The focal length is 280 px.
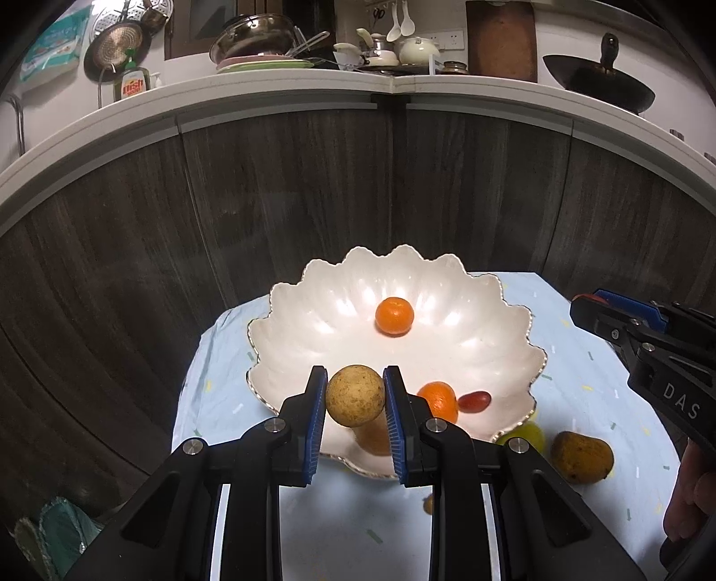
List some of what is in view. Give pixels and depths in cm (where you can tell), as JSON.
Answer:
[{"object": "rough yellow-brown fruit", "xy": [581, 457]}, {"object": "small red fruit", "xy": [475, 401], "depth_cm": 22.3}, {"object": "pale blue cloth", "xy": [591, 371]}, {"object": "round tan fruit", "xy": [355, 394], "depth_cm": 10.1}, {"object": "dark wood cabinet fronts", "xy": [287, 188], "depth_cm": 42.9}]

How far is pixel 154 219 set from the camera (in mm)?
293

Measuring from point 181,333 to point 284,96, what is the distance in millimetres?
427

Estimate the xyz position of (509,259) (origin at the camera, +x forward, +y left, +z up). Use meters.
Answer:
(0.481, -0.308, 0.088)

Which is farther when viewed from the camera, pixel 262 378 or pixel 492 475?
pixel 262 378

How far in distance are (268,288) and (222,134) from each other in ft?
0.947

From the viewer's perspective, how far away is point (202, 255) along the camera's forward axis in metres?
0.373

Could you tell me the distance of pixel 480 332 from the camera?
296 millimetres

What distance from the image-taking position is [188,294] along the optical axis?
382 millimetres

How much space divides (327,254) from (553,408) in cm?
49.0

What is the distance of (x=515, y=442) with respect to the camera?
63 millimetres

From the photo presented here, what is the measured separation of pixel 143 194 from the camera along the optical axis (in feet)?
0.871

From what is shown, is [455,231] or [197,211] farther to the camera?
[455,231]

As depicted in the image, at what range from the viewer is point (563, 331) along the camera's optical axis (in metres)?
0.306

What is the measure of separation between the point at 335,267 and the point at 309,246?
20.7 centimetres

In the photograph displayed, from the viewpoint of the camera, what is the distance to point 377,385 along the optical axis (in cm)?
10.7

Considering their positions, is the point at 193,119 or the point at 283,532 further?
the point at 193,119

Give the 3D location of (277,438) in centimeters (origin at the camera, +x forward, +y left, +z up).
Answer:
(7.0, 2.2, -3.8)
